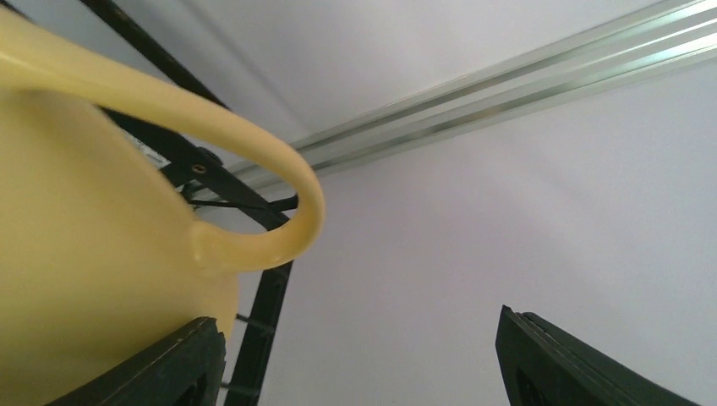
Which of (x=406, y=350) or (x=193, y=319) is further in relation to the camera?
(x=406, y=350)

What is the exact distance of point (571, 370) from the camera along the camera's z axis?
6.6cm

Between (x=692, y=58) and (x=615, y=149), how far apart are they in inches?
2.74

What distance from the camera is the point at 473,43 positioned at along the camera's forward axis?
0.803ft

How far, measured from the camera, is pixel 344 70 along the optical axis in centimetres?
27.6

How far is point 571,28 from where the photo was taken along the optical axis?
229 millimetres

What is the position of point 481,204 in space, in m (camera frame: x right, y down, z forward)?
(0.081, -0.001, 0.243)

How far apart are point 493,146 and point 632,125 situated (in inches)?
3.17

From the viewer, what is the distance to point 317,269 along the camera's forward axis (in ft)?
0.966

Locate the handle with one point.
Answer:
[279,169]

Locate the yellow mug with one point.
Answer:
[93,254]

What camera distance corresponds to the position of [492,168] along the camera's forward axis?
0.824 ft

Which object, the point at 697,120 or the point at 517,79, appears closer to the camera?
the point at 697,120

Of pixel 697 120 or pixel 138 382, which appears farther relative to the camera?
pixel 697 120

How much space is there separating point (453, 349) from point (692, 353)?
0.106 m

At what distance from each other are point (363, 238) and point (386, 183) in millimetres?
50

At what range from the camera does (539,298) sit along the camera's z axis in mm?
197

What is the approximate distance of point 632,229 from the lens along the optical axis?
0.188m

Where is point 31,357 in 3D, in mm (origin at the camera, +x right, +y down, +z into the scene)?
(-58, 27, 64)
